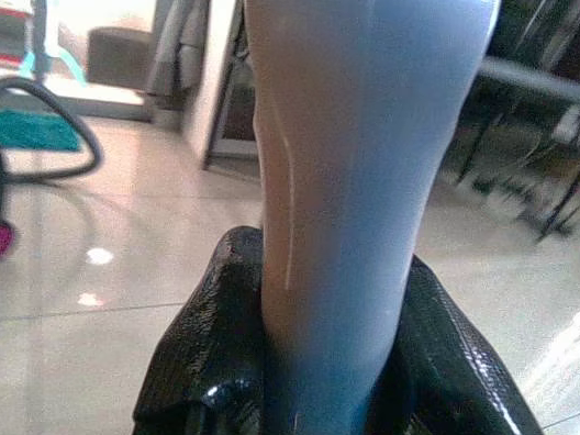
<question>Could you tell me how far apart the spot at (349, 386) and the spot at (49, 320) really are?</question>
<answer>around 39.0 in</answer>
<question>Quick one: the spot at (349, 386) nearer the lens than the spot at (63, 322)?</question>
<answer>yes</answer>
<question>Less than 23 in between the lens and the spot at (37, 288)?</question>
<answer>no</answer>
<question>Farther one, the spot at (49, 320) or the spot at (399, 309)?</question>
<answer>the spot at (49, 320)</answer>
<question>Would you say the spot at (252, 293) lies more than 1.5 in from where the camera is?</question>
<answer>yes</answer>
